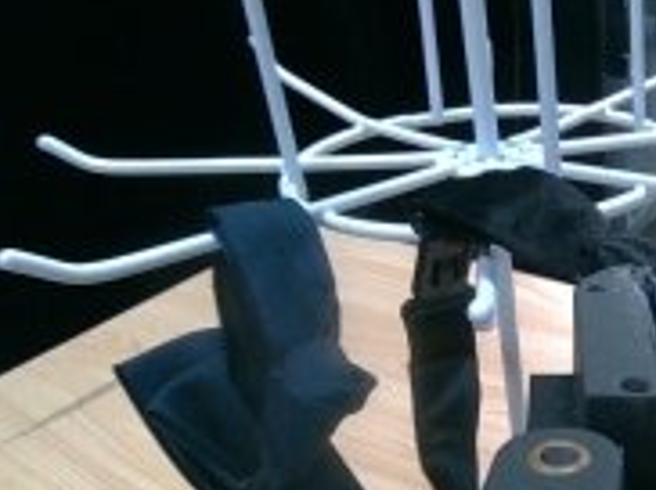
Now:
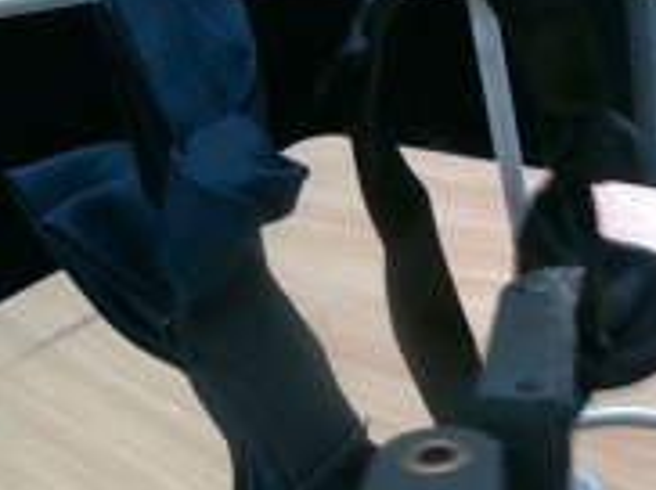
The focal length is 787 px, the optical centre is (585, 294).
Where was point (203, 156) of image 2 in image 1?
[298, 374]
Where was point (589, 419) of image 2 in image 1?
out of view
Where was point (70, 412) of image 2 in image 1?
out of view
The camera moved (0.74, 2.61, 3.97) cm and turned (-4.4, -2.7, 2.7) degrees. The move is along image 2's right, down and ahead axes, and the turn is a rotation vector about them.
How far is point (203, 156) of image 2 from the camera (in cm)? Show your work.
Match in image 1: (298, 374)
Lens distortion: small
Corrected for the turn = (298, 374) rotated by (4.4, 2.7, -2.7) degrees = (343, 325)
Parallax in y = 325 − 156 = 169 px
Pixels from centre = 325 − 294 = 31 px
Depth = (focal length × move down − pixels from centre × move ahead) / parallax = (787 × 2.61 − 31 × 3.97) / 169 = (2054.07 − 123.07) / 169 = 1931 / 169 = 11.4 cm
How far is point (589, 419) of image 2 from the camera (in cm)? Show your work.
Match in image 1: out of view, so can't triangulate
Depth ≈ 31.9 cm
